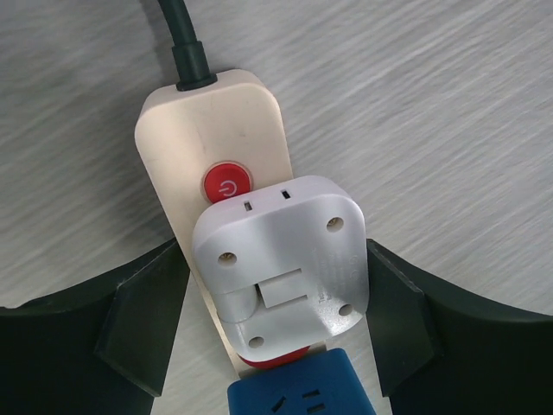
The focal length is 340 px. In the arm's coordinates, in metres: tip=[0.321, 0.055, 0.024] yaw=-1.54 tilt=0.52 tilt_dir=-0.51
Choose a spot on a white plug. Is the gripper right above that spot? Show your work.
White plug: pixel (279, 248)
Spot straight below the gripper: (271, 247)
Offset right in the image ~ -0.007 m (as if seen from straight overhead; perspective puts the point's pixel right of the landing spot)
Offset up in the image ~ 0.022 m
Image right, in the arm's axes = (cos(yaw), sin(yaw)) = (cos(-1.54), sin(-1.54)) = (0.031, -1.000)
Image up, in the arm's axes = (-sin(yaw), cos(yaw)) = (1.000, 0.031)
Move = offset right * image right + offset up * image up = -0.007 * (0.031, -1.000) + 0.022 * (1.000, 0.031) = (0.022, 0.008) m
Goal = tip + move = (0.321, 0.055) + (0.022, 0.008) = (0.343, 0.063) m
Length of the move = sqrt(0.022**2 + 0.008**2) = 0.023 m
Lined up (within 0.02 m)? 0.023 >= 0.02, so no
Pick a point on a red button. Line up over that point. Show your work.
Red button: pixel (227, 181)
Spot straight below the gripper: (271, 247)
Offset right in the image ~ -0.020 m
Offset up in the image ~ 0.039 m
Image right, in the arm's axes = (cos(yaw), sin(yaw)) = (cos(-1.54), sin(-1.54)) = (0.031, -1.000)
Image up, in the arm's axes = (-sin(yaw), cos(yaw)) = (1.000, 0.031)
Move = offset right * image right + offset up * image up = -0.020 * (0.031, -1.000) + 0.039 * (1.000, 0.031) = (0.038, 0.021) m
Goal = tip + move = (0.321, 0.055) + (0.038, 0.021) = (0.359, 0.076) m
Length of the move = sqrt(0.038**2 + 0.021**2) = 0.043 m
Lined up to begin with (within 0.02 m)? 0.043 >= 0.02, so no
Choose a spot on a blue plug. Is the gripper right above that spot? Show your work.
Blue plug: pixel (320, 384)
Spot straight below the gripper: (271, 247)
Offset right in the image ~ 0.012 m
Offset up in the image ~ -0.051 m
Image right, in the arm's axes = (cos(yaw), sin(yaw)) = (cos(-1.54), sin(-1.54)) = (0.031, -1.000)
Image up, in the arm's axes = (-sin(yaw), cos(yaw)) = (1.000, 0.031)
Move = offset right * image right + offset up * image up = 0.012 * (0.031, -1.000) + (-0.051) * (1.000, 0.031) = (-0.051, -0.014) m
Goal = tip + move = (0.321, 0.055) + (-0.051, -0.014) = (0.270, 0.041) m
Length of the move = sqrt((-0.051)**2 + (-0.014)**2) = 0.053 m
Lined up (within 0.02 m)? 0.053 >= 0.02, so no
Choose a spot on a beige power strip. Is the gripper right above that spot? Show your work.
Beige power strip: pixel (227, 121)
Spot straight below the gripper: (271, 247)
Offset right in the image ~ -0.018 m
Offset up in the image ~ 0.059 m
Image right, in the arm's axes = (cos(yaw), sin(yaw)) = (cos(-1.54), sin(-1.54)) = (0.031, -1.000)
Image up, in the arm's axes = (-sin(yaw), cos(yaw)) = (1.000, 0.031)
Move = offset right * image right + offset up * image up = -0.018 * (0.031, -1.000) + 0.059 * (1.000, 0.031) = (0.058, 0.020) m
Goal = tip + move = (0.321, 0.055) + (0.058, 0.020) = (0.379, 0.075) m
Length of the move = sqrt(0.058**2 + 0.020**2) = 0.061 m
Lined up (within 0.02 m)? 0.061 >= 0.02, so no
